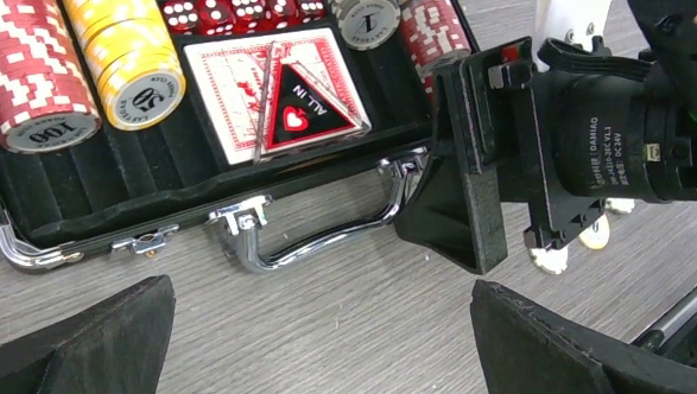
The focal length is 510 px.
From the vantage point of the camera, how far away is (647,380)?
0.073m

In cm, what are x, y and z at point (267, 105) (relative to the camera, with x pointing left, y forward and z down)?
(4.1, 26.3, -4.7)

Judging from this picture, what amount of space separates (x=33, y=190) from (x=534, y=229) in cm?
22.5

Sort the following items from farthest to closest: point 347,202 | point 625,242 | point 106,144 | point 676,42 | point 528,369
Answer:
point 625,242 → point 347,202 → point 106,144 → point 676,42 → point 528,369

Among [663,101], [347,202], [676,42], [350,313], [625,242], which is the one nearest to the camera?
[676,42]

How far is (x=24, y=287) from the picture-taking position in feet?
0.702

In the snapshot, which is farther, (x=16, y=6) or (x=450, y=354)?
(x=450, y=354)

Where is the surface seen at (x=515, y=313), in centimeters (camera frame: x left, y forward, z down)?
(-3.7, 11.5, 2.6)

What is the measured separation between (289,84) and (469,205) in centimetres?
11.2

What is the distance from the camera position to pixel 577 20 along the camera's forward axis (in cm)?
24.0

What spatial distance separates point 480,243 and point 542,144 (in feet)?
0.174

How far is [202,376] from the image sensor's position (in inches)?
9.36

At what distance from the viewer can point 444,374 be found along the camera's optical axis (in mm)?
304

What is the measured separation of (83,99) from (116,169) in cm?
3.6

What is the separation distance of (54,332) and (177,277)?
152 mm

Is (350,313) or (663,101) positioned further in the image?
(350,313)

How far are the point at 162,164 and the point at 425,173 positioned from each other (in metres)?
0.133

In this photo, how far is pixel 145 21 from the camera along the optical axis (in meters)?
0.228

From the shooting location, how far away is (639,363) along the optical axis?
84mm

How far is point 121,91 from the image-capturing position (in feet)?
0.727

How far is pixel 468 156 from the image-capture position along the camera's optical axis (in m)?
0.231

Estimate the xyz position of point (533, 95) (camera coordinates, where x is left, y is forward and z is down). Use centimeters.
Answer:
(-7.7, 22.0, -4.2)

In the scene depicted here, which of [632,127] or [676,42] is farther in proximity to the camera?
[632,127]
